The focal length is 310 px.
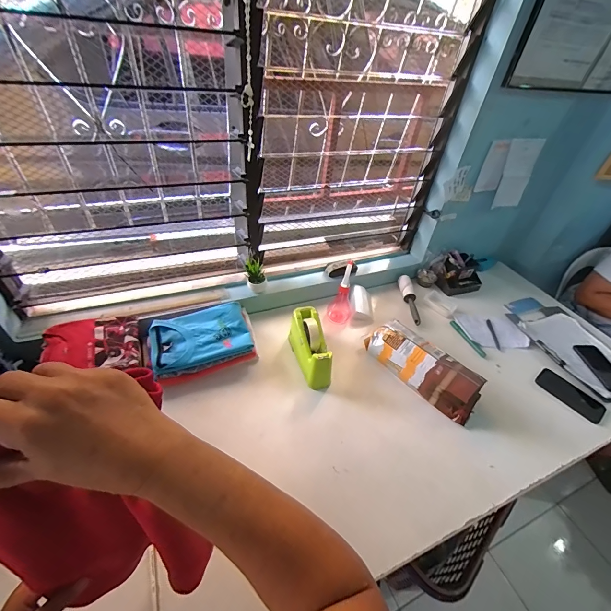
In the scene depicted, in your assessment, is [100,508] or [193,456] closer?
[193,456]

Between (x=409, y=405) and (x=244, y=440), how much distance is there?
1.308 feet

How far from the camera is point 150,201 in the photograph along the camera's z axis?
37.41 inches

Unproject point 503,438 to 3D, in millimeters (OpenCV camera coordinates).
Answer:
(472, 317, 750)

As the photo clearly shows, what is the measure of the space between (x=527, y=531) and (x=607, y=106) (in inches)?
60.46

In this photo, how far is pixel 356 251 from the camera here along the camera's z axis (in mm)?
1192

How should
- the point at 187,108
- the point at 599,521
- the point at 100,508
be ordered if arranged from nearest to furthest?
the point at 100,508 → the point at 187,108 → the point at 599,521

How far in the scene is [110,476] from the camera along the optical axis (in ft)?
0.682

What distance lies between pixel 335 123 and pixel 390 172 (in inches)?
16.18

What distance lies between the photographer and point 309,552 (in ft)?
0.773

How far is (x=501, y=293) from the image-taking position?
117.2 centimetres

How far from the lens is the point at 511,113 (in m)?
0.879

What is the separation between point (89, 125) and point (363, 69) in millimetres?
739

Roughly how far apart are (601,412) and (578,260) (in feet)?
2.850

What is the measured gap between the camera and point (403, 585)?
3.408ft

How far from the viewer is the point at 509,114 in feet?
2.873

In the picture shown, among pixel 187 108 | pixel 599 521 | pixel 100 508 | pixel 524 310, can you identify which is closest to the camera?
pixel 100 508

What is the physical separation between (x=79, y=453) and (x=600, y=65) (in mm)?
1392

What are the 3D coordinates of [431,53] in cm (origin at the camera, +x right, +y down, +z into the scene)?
(37.7, -75.3, 94.3)

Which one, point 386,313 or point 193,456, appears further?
point 386,313

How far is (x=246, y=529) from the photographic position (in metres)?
0.231

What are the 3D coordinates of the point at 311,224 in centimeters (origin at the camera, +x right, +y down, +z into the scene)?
(1.9, -28.4, 110.8)

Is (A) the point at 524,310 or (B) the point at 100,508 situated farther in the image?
(A) the point at 524,310
